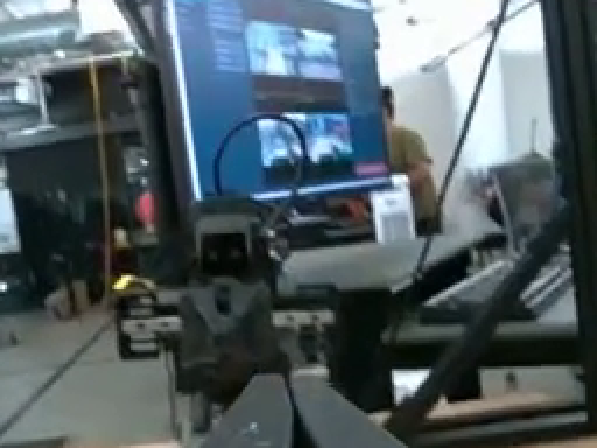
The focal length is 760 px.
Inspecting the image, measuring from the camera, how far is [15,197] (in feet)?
21.11

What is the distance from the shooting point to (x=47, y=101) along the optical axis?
6385 mm

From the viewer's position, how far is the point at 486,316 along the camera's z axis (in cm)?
78.1

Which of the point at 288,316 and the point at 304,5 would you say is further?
the point at 304,5

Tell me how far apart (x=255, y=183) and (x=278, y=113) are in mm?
156

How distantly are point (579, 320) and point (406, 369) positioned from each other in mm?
372

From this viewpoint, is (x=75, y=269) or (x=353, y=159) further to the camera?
(x=75, y=269)

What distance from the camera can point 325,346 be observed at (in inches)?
24.71

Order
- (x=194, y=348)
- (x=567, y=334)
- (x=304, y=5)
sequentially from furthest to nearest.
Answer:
(x=304, y=5) > (x=567, y=334) > (x=194, y=348)

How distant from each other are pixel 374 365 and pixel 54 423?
3682 millimetres

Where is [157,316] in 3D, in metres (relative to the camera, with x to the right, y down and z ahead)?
(-0.117, 0.076, 0.614)

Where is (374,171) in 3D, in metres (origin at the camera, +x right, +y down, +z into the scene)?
(0.159, -0.111, 1.689)

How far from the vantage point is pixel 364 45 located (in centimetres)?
170.7

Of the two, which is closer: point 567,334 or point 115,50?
point 567,334

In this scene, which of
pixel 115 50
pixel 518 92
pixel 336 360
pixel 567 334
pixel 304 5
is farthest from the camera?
pixel 115 50

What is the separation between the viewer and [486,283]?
4.039ft

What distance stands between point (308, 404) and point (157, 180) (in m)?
1.14

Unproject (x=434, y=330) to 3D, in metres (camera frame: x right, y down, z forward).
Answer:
(0.188, 0.150, 1.079)

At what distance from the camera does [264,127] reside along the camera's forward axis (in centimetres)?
135.5

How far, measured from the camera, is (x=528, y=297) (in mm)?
1073

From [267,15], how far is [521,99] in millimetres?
4720

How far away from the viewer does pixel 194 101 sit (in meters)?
1.20

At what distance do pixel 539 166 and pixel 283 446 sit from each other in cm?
387.2
